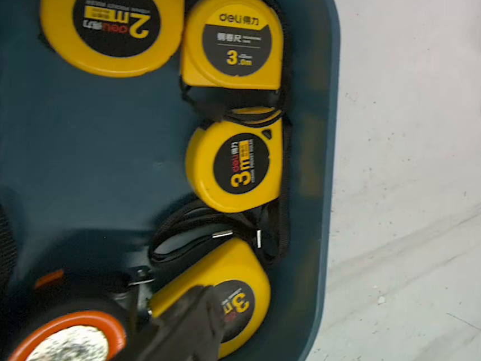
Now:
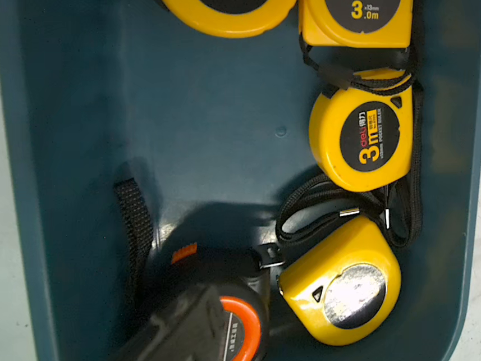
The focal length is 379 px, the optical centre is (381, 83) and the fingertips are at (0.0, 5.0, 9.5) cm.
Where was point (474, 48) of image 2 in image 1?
[326, 90]
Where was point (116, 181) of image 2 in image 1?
out of view
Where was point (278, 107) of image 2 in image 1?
[157, 138]
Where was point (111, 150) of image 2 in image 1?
out of view
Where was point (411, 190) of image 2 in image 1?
[280, 212]
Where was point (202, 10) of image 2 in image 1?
[89, 53]
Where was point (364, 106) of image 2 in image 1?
[237, 137]
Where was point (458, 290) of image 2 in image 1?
[315, 301]
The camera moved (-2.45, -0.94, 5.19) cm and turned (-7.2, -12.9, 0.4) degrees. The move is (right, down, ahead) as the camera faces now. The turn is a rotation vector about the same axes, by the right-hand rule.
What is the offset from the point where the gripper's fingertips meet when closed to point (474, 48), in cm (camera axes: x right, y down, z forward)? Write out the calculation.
Match in image 1: (326, 90)
Lens distortion: small
Without the rotation = (326, 90) rotated by (7.2, 12.9, -0.4) degrees = (412, 42)
Disparity in x = 412 - 474 = -62 px
Pixels from centre = 412 - 381 = 31 px
Depth = (focal length * move right - pixels from centre * move ahead) / disparity = (379 * (-2.45) - 31 * 5.19) / (-62) = (-928.55 - 160.89) / (-62) = -1089.44 / (-62) = 17.6 cm
Right of the camera = (x - centre x) * depth / focal length = (474 - 381) * 17.6 / 379 = 4.3 cm
Down from the camera = (y - centre y) * depth / focal length = (48 - 83) * 17.6 / 379 = -1.6 cm
Offset = (right, down, depth) - fingertips = (4.3, -1.6, 17.6) - (0.0, 5.0, 9.5) = (4.3, -6.6, 8.1) cm
Is that point where the fingertips would close? no
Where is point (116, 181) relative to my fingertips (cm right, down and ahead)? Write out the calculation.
Match in image 1: out of view, so can't triangulate
Estimated depth ~ 16.6 cm
Right of the camera ~ -11.7 cm
Down from the camera ~ 4.0 cm
Offset = (right, down, depth) - fingertips = (-11.7, 4.0, 16.6) - (0.0, 5.0, 9.5) = (-11.7, -1.0, 7.1) cm
Is that point where the fingertips would close? no
